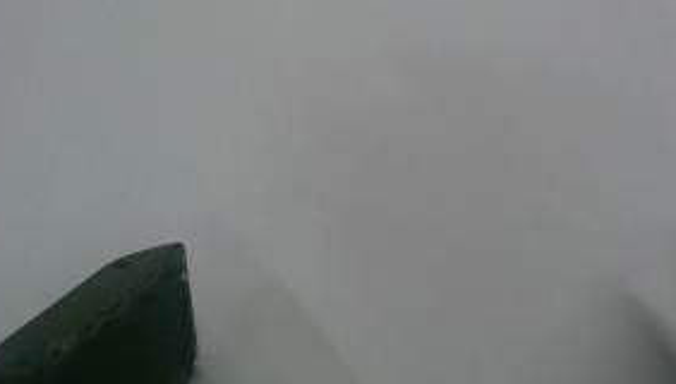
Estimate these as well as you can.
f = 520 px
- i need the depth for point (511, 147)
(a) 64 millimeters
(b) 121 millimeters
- (b) 121 millimeters
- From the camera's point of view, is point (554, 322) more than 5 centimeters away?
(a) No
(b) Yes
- (b) Yes
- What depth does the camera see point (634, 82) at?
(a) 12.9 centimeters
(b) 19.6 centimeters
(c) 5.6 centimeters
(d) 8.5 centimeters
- (a) 12.9 centimeters
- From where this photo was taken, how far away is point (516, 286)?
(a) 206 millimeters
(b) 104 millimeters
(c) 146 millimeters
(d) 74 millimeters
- (b) 104 millimeters
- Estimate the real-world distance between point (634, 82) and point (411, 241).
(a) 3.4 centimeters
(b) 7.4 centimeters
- (b) 7.4 centimeters
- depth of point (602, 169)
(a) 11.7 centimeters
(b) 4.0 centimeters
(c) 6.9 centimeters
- (a) 11.7 centimeters
